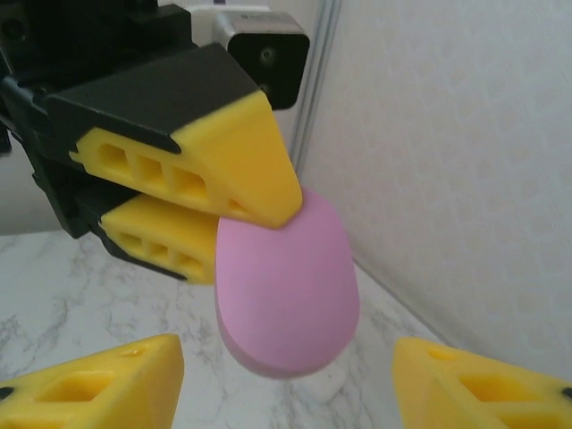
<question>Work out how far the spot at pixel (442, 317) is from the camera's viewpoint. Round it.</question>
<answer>0.59 metres</answer>
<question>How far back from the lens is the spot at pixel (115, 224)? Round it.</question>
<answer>0.12 metres</answer>
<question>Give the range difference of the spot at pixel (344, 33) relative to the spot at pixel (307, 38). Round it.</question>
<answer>0.54 metres</answer>
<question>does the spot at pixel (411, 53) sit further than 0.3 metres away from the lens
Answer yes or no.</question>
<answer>yes</answer>
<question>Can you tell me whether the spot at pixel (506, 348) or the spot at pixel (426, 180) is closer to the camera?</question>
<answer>the spot at pixel (506, 348)</answer>
